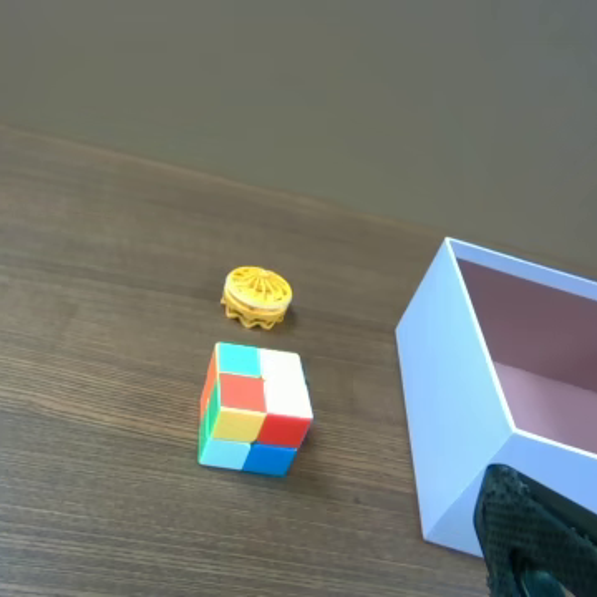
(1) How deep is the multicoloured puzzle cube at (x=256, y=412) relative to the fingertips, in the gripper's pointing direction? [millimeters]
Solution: Still 148 millimeters.
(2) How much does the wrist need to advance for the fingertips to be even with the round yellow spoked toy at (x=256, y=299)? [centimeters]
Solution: The round yellow spoked toy at (x=256, y=299) is 28.4 centimeters ahead.
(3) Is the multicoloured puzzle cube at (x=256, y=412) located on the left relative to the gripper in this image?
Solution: No
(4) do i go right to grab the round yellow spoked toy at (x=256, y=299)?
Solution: Yes
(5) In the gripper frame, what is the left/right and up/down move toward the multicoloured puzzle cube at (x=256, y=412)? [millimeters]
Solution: The in-plane displacement from the gripper axis to the multicoloured puzzle cube at (x=256, y=412) amounts to 18 millimeters to the right and 97 millimeters down.
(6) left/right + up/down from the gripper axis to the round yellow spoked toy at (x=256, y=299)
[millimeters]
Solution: To line the gripper up with the round yellow spoked toy at (x=256, y=299) in its own frame, it should move 26 millimeters to the right and 101 millimeters down.
